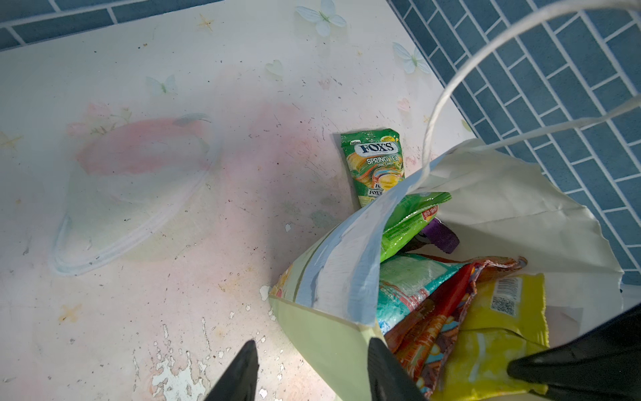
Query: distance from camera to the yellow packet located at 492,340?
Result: Maybe 7.7 in.
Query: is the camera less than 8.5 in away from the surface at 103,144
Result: No
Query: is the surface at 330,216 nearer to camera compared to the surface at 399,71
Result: Yes
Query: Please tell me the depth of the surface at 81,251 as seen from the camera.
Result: 11.1 in from the camera.
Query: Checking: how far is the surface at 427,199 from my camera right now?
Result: 9.2 in or so.
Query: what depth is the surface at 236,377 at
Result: The camera is 2.8 in from the surface at 236,377.
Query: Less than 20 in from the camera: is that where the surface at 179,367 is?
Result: Yes
